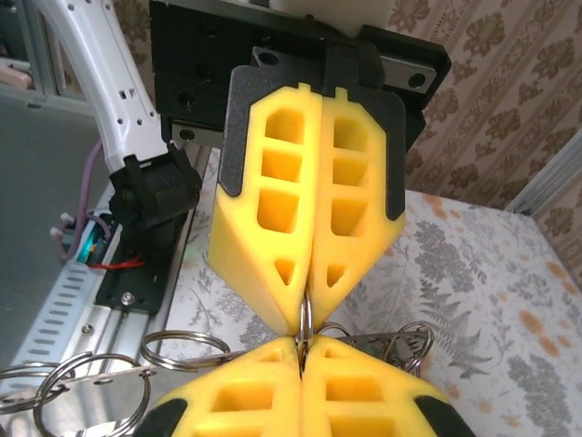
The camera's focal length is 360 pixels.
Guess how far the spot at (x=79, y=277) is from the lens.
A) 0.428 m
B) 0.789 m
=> A
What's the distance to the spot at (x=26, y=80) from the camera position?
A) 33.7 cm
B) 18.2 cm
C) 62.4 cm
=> C
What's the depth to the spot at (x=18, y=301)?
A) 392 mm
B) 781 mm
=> A
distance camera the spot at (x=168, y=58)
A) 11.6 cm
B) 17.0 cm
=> A
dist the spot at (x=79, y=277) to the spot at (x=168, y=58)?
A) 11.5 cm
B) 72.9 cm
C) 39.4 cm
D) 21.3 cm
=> C
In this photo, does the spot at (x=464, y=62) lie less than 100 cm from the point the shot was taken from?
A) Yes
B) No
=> A
